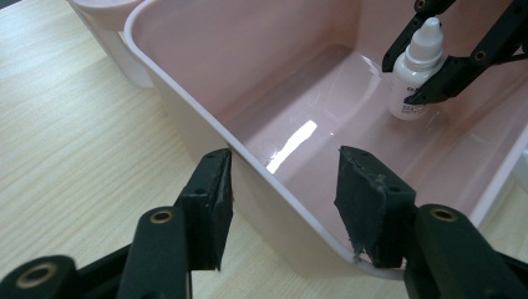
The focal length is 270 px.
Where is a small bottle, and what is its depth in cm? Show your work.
Position in the image: (419, 62)
Opposite edges: (396, 62), (433, 73)
Apparent size = sqrt((433 - 396)**2 + (73 - 62)**2) = 39 px
Actual size ~ 2.3 cm
Distance from the camera = focal length * actual size / apparent size = 270 * 2.3 / 39 = 15.9 cm
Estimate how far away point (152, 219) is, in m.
0.064
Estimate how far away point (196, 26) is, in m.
0.158
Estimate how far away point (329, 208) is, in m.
0.207
